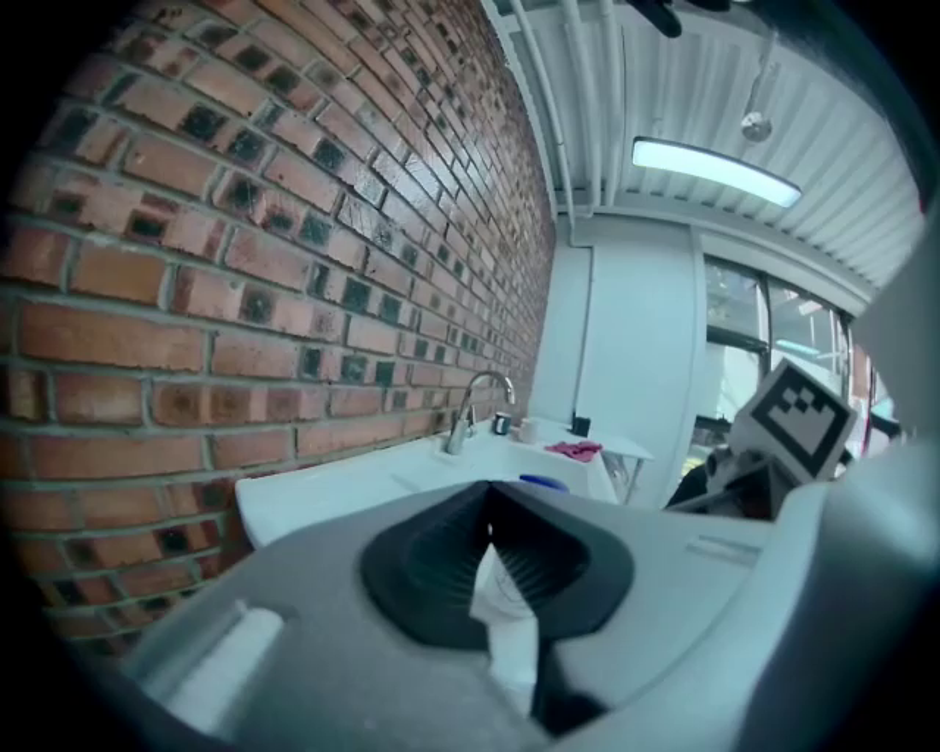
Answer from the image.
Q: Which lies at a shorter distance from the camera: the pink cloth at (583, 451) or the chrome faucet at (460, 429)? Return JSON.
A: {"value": "chrome faucet"}
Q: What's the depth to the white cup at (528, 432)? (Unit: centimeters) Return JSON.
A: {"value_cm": 88.9}
